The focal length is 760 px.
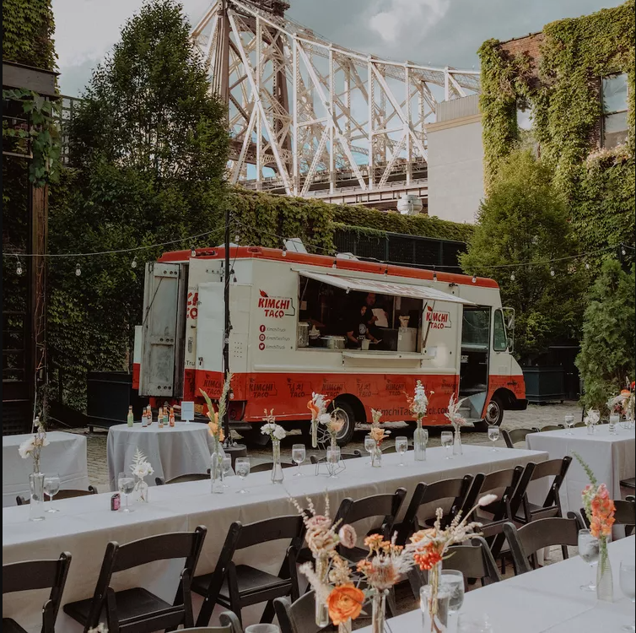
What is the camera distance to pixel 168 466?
723 centimetres

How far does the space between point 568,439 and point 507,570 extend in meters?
1.75

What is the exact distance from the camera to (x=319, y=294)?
11.4 metres

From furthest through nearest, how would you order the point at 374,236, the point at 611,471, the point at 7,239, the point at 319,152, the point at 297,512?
the point at 319,152 → the point at 374,236 → the point at 7,239 → the point at 611,471 → the point at 297,512

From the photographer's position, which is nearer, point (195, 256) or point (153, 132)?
point (195, 256)

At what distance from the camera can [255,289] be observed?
9.70 metres

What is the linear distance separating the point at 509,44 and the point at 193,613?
22.0 m

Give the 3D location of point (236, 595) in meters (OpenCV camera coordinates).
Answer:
(-0.37, 1.28, 3.50)

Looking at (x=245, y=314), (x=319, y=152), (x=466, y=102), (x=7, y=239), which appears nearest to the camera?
(x=245, y=314)

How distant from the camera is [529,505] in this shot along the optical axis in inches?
213

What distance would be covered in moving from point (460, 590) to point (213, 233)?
11174mm

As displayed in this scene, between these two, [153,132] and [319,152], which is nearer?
[153,132]

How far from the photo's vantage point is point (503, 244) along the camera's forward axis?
725 inches

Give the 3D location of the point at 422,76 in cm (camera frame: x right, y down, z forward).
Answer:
(592, -1363, 4328)

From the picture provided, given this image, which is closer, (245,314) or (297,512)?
(297,512)

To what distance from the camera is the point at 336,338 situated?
36.1ft

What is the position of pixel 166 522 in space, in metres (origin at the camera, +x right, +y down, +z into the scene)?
(-0.74, 1.01, 3.72)

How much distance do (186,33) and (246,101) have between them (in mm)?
28345

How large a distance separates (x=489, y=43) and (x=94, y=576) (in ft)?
72.8

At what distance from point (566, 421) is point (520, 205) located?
12.1m

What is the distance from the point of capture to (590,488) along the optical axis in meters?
2.63

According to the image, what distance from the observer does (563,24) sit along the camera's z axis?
2123cm

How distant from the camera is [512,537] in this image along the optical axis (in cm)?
330
